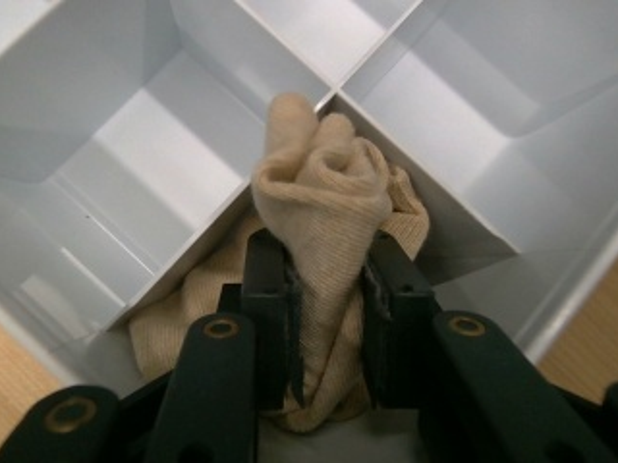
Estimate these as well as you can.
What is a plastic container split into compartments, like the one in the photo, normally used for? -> sorting and storing items
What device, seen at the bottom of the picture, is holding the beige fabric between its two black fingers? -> gripper
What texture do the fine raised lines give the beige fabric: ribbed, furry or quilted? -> ribbed
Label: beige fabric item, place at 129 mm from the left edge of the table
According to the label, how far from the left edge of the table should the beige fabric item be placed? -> 129 mm
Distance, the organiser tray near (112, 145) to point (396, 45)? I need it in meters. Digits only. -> 0.103
